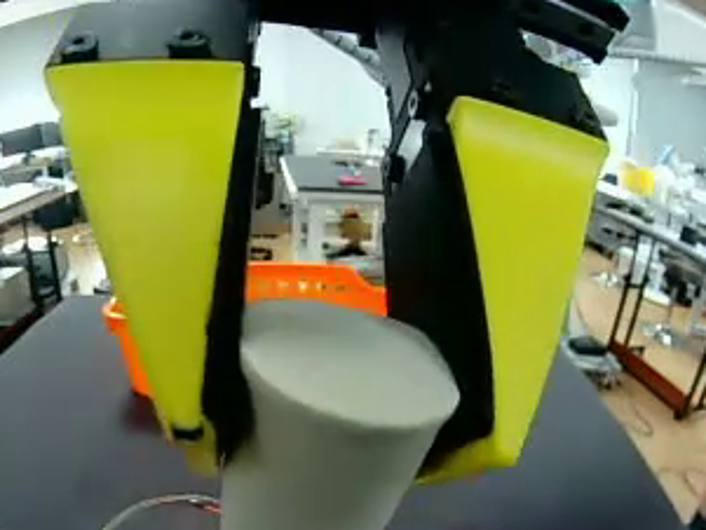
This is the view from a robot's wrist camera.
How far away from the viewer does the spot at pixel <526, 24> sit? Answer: ~10.7 cm
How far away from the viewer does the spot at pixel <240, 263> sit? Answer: ~7.6 cm
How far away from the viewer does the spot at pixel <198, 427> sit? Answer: ~6.8 cm
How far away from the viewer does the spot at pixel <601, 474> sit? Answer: ~38.0 cm
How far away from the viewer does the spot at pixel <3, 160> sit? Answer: ~469.9 cm
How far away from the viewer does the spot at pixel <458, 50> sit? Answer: ~9.7 cm
